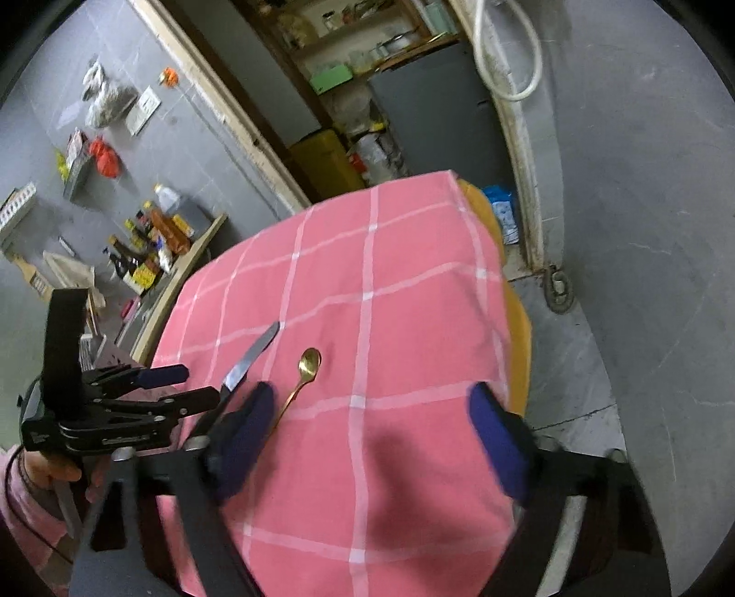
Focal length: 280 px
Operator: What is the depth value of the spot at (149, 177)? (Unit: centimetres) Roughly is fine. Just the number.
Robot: 69
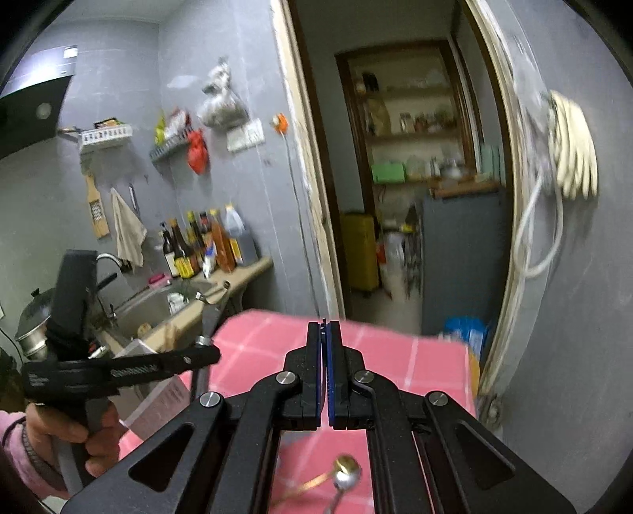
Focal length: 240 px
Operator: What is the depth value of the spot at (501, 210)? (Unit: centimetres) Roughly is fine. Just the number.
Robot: 86
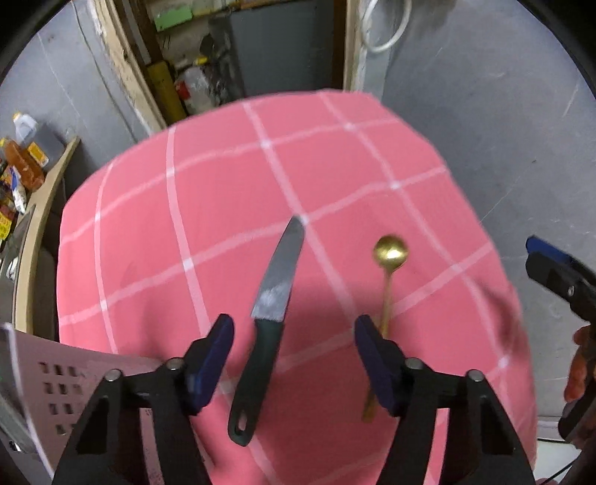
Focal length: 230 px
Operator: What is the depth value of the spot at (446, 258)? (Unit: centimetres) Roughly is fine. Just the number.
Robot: 18
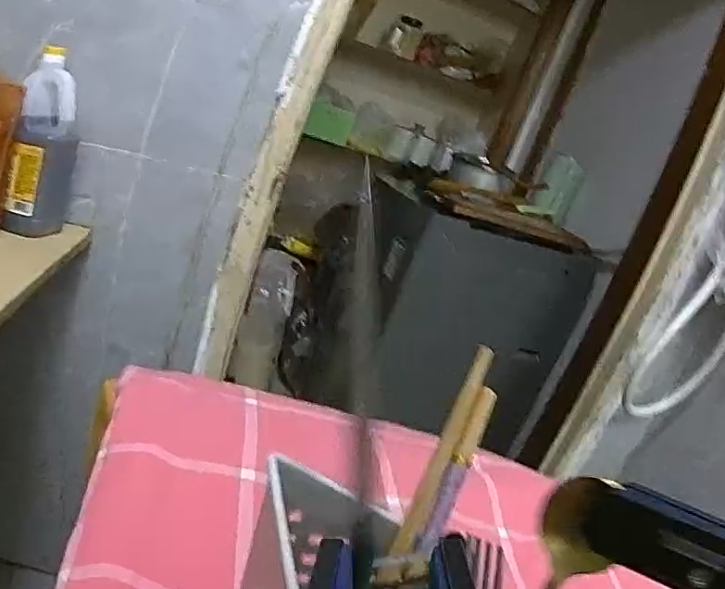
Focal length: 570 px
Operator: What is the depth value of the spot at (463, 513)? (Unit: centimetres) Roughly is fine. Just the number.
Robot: 42
